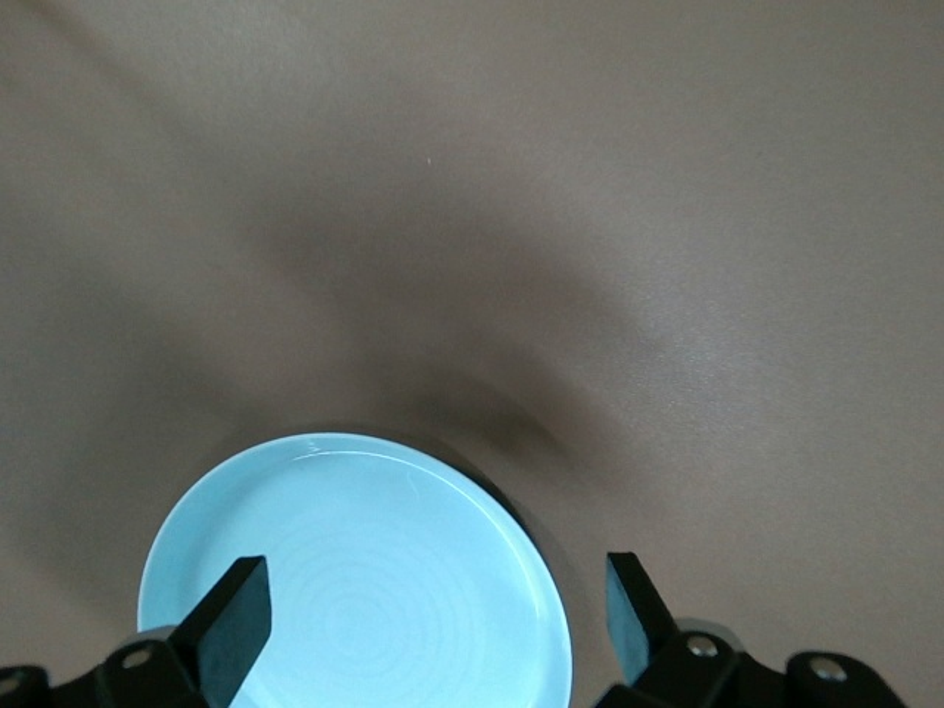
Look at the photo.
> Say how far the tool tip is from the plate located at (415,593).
Around 8.7 centimeters
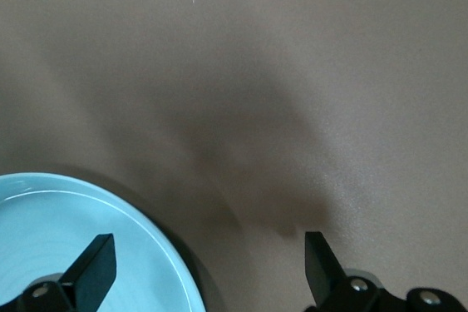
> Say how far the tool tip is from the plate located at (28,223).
Around 10.1 centimeters
